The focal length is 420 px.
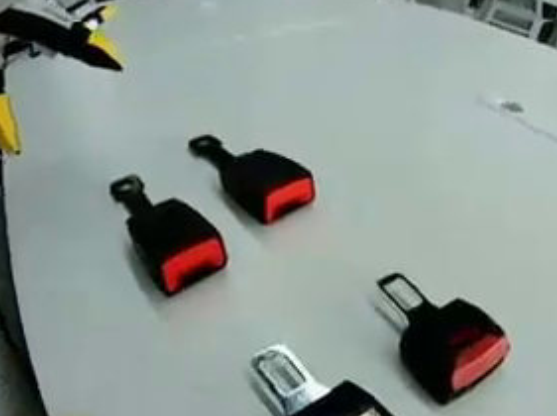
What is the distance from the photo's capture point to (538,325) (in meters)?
0.24

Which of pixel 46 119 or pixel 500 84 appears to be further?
pixel 500 84

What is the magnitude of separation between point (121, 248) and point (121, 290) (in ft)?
0.15

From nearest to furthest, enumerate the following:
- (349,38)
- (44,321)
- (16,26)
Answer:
(44,321) < (16,26) < (349,38)

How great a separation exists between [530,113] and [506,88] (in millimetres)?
100

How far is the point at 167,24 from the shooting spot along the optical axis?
94.2 centimetres

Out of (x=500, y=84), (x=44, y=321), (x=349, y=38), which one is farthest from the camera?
(x=349, y=38)

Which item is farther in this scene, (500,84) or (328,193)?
(500,84)

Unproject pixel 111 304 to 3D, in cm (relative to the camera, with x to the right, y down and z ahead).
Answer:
(-11.6, 6.3, 26.8)

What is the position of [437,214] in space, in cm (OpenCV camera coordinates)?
(13.5, 0.4, 34.2)

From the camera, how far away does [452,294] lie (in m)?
0.27

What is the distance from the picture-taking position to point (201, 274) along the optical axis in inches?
10.96

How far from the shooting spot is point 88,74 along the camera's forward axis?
0.71 meters

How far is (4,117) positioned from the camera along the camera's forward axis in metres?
0.27

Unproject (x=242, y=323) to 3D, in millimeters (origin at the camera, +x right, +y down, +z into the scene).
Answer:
(-23, 71, 254)

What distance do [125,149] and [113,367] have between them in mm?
283

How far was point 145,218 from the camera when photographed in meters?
0.30

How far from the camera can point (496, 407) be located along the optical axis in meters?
0.19

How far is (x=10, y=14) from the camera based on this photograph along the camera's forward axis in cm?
28.3

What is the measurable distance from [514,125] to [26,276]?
0.59 meters

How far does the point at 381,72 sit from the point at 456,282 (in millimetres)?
430

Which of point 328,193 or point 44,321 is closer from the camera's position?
point 44,321

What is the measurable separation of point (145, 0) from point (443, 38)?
1022mm
